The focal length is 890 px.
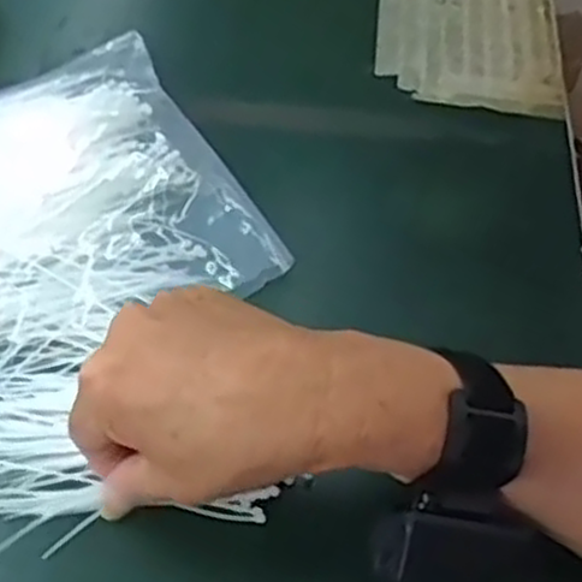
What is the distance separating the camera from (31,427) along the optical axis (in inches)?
17.29

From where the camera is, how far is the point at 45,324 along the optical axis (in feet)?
1.56

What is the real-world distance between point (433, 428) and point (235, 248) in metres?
0.21

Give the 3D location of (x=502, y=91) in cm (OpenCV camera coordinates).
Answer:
(14.6, -13.7, 61.4)

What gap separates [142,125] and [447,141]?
195mm

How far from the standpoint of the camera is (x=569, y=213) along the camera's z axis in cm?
55.4

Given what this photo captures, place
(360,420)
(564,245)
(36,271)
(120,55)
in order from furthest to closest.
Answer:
(120,55), (564,245), (36,271), (360,420)

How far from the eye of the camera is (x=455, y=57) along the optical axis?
2.080 feet

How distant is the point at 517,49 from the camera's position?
2.087ft

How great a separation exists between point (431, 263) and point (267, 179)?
0.11 metres

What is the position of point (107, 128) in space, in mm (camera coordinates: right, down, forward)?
(-111, -99, 549)

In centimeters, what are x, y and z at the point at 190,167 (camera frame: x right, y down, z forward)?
(-6.0, -7.4, 54.1)

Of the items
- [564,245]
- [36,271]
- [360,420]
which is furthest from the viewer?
[564,245]

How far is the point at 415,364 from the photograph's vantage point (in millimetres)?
356

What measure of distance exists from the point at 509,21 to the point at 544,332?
27.0 cm

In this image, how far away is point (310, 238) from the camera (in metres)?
0.52

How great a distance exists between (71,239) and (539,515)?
0.953ft

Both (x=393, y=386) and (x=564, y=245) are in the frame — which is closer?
(x=393, y=386)

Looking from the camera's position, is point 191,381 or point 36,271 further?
point 36,271

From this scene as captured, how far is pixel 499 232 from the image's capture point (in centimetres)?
54.6

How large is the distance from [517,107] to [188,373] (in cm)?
36.0

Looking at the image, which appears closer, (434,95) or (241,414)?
(241,414)

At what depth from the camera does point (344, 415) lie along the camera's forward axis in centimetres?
33.5
